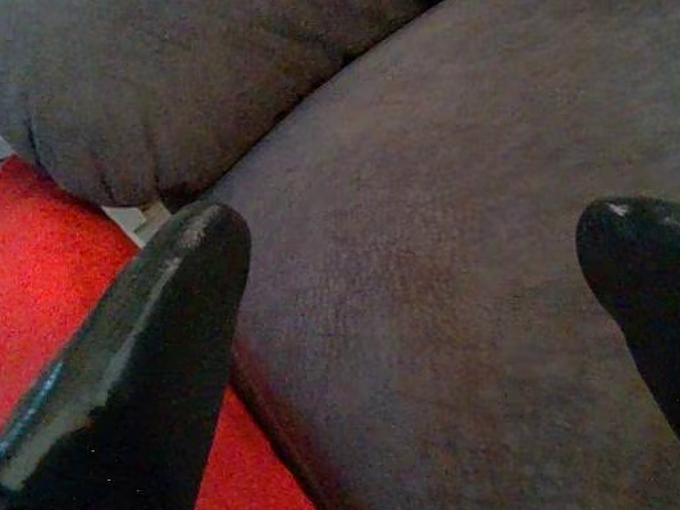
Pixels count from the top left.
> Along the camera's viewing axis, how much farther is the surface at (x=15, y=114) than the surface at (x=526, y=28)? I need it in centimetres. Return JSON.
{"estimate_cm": 3.7}
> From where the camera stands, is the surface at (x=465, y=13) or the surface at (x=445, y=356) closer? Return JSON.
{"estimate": "surface at (x=445, y=356)"}
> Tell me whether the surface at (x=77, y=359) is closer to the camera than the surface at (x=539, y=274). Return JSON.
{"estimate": true}
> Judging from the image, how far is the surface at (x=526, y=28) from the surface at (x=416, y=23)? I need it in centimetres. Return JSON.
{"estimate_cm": 7.5}
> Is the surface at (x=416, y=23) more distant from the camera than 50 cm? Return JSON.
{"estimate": false}
